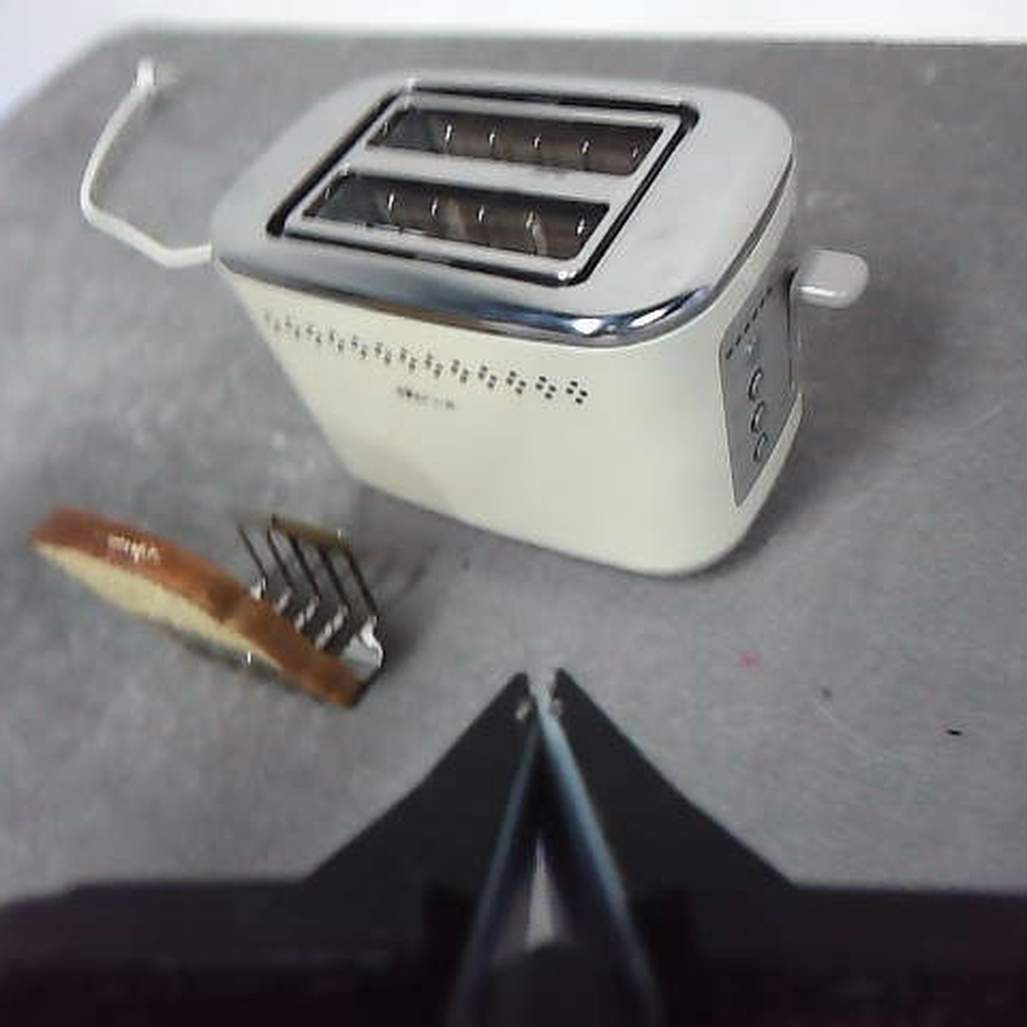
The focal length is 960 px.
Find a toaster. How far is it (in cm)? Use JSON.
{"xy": [525, 341], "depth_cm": 35.8}
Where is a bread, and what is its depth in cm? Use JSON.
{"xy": [180, 595], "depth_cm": 37.7}
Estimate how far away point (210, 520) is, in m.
0.574
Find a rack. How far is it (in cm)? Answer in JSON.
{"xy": [315, 589], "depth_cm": 51.6}
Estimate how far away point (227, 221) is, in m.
0.430
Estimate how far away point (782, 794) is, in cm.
40.7
